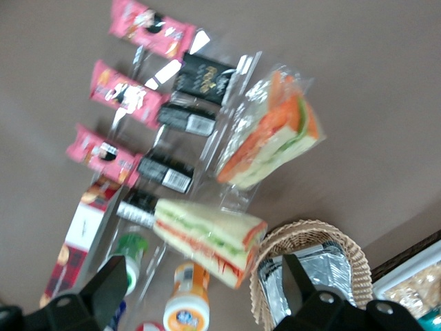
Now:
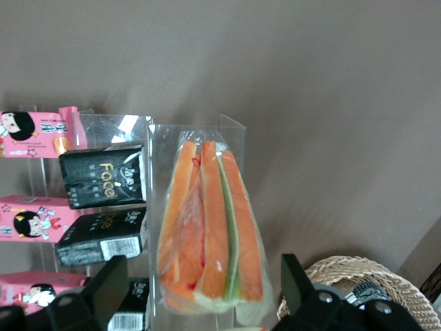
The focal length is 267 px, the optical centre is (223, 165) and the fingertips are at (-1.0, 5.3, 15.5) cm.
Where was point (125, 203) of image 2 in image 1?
[209, 100]
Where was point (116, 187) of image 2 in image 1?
[209, 87]
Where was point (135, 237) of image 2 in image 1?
[212, 122]
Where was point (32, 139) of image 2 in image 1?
[158, 35]
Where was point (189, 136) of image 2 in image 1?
[280, 67]
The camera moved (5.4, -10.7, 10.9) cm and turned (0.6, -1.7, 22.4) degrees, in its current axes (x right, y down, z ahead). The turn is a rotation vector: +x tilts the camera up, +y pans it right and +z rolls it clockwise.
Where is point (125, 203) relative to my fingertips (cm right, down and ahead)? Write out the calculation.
In image 1: (209, 100)
Lens distortion: small
Without the rotation = (209, 100) rotated by (-0.6, 1.7, -22.4) degrees = (194, 112)
Shift in y = 112 - 203 = -91 px
Pixels from centre = 112 - 165 = -53 px
Depth = (focal length · move down - pixels from centre · move ahead) / shift = (267 · (-10.7) - (-53) · 10.9) / (-91) = (-2856.9 - (-577.7)) / (-91) = -2279.2 / (-91) = 25.0 cm
Right of the camera = (x - centre x) · depth / focal length = (125 - 223) · 25.0 / 267 = -9.2 cm
Down from the camera = (y - centre y) · depth / focal length = (203 - 165) · 25.0 / 267 = 3.6 cm
From the fingertips = (right, down, depth) - fingertips = (-9.2, 3.6, 25.0) - (-1.0, 5.3, 15.5) = (-8.2, -1.7, 9.5) cm
Between the fingers? no
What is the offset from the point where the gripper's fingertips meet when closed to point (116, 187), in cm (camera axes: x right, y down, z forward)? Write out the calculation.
In image 1: (209, 87)
Lens distortion: small
Without the rotation = (209, 87) rotated by (-0.6, 1.7, -22.4) degrees = (189, 100)
Shift in y = 100 - 187 = -87 px
Pixels from centre = 100 - 165 = -65 px
Depth = (focal length · move down - pixels from centre · move ahead) / shift = (267 · (-10.7) - (-65) · 10.9) / (-87) = (-2856.9 - (-708.5)) / (-87) = -2148.4 / (-87) = 24.7 cm
Right of the camera = (x - centre x) · depth / focal length = (116 - 223) · 24.7 / 267 = -9.9 cm
Down from the camera = (y - centre y) · depth / focal length = (187 - 165) · 24.7 / 267 = 2.0 cm
From the fingertips = (right, down, depth) - fingertips = (-9.9, 2.0, 24.7) - (-1.0, 5.3, 15.5) = (-8.9, -3.3, 9.2) cm
Between the fingers? no
